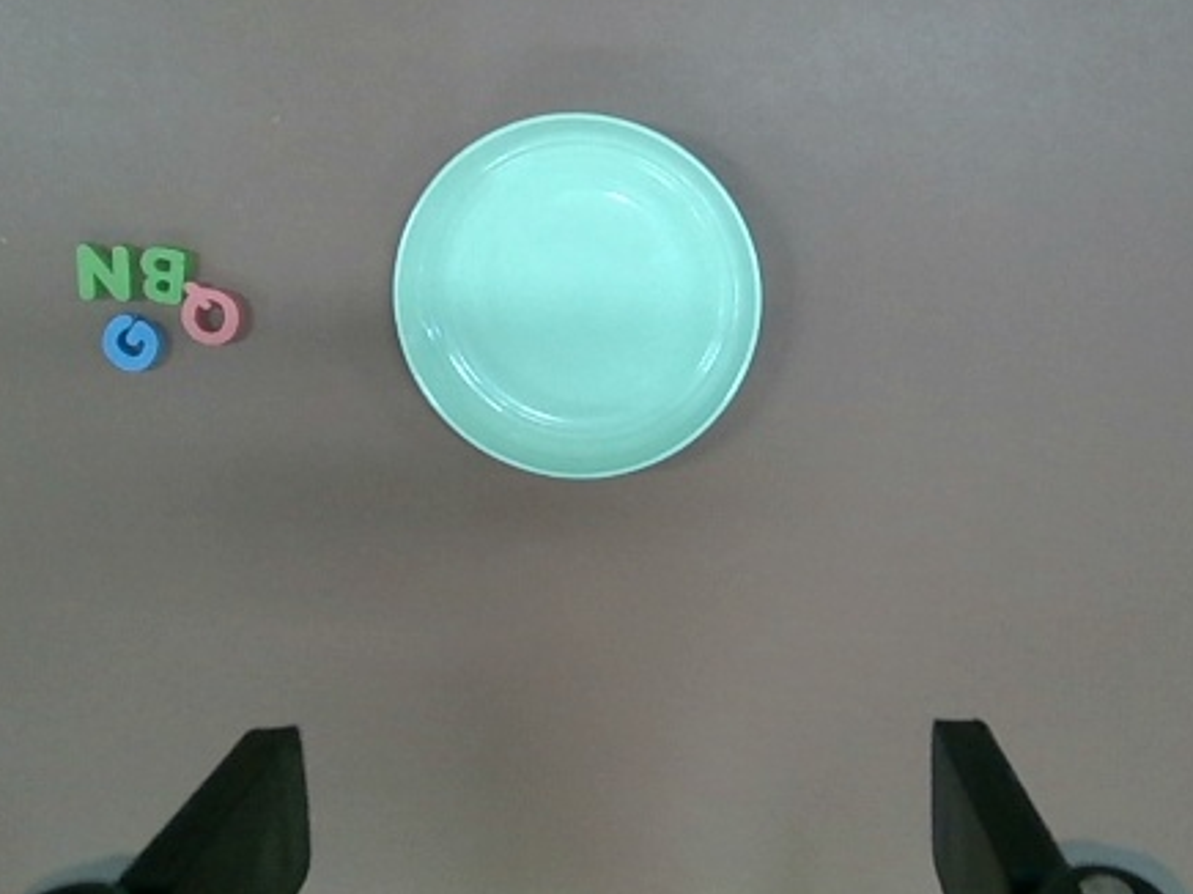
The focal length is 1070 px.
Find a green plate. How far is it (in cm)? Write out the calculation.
Location: (577, 289)
Endpoints: (448, 165), (710, 427)
Size in the image = √((710 − 448)² + (427 − 165)²) = 371 px
Actual size ≈ 19.9 cm
Distance from the camera = focal length × actual size ÷ size in the image = 1070 × 19.9 ÷ 371 = 57.4 cm
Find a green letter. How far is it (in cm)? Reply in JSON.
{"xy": [113, 275], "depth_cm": 59.3}
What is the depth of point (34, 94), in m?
0.584
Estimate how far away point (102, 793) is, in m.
0.662
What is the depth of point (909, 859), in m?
0.657
